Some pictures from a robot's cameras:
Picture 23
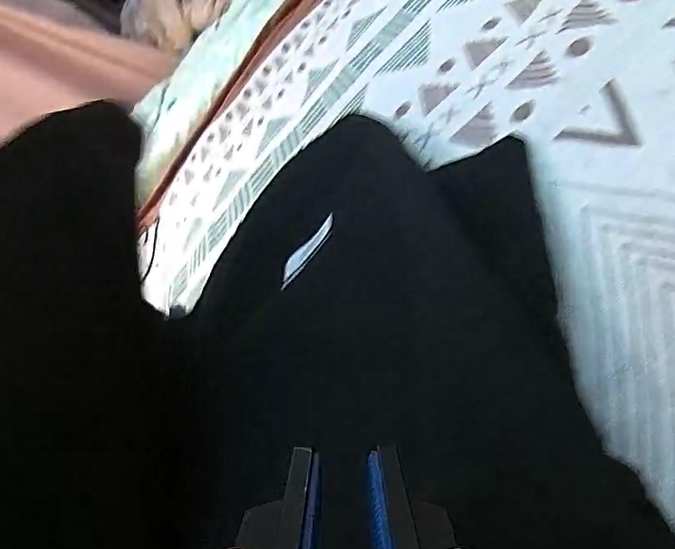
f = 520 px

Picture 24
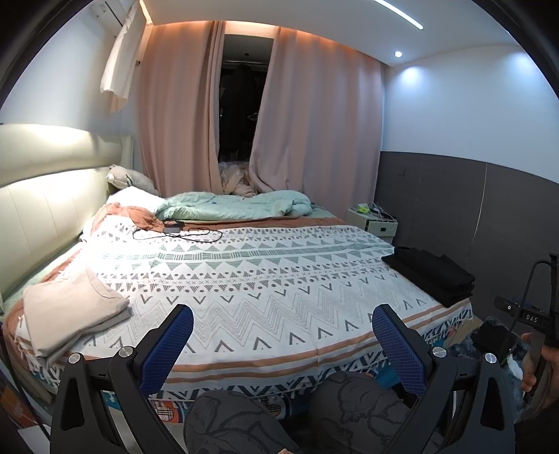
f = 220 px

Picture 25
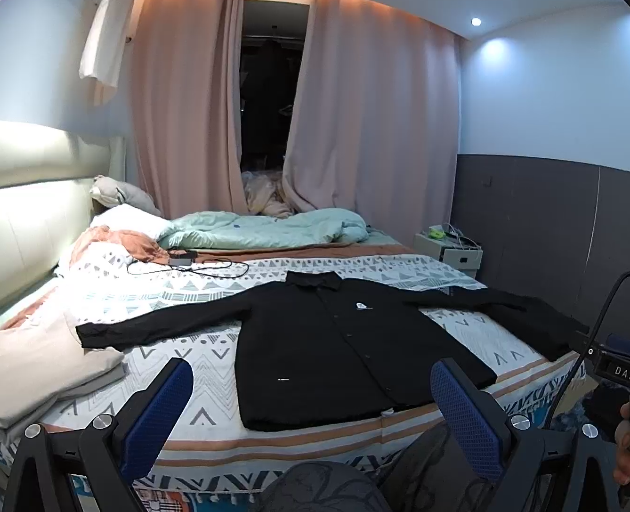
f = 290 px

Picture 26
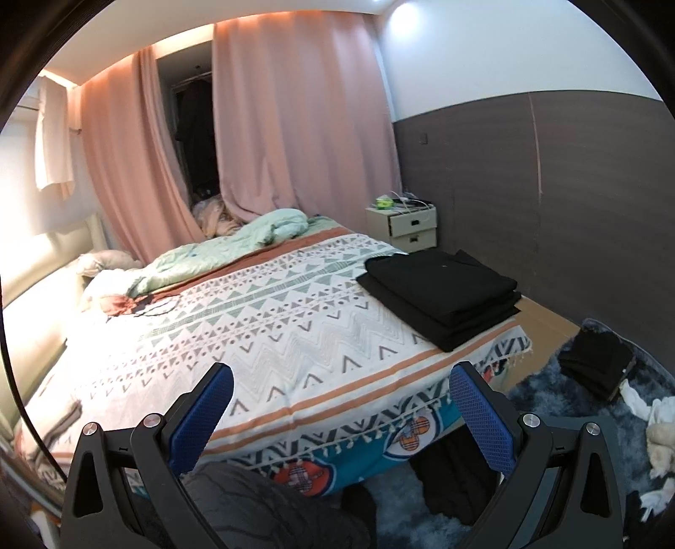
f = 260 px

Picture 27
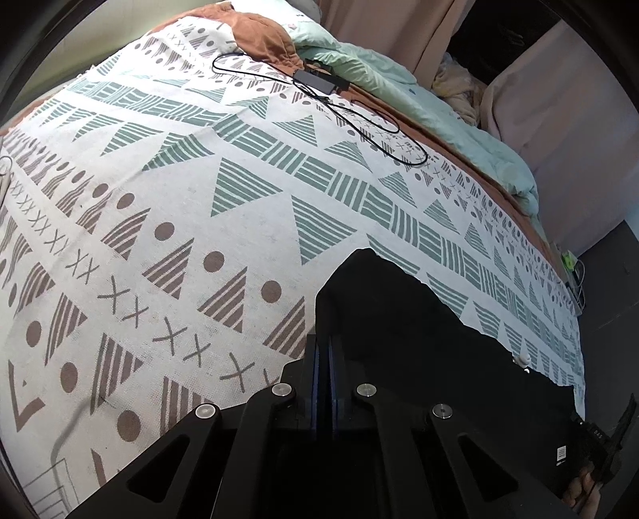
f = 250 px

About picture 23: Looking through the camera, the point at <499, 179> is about 20.3 centimetres away.
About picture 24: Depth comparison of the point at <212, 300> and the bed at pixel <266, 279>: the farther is the bed at pixel <266, 279>.
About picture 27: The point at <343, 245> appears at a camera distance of 21.7 centimetres.
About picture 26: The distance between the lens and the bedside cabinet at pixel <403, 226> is 178.4 centimetres.
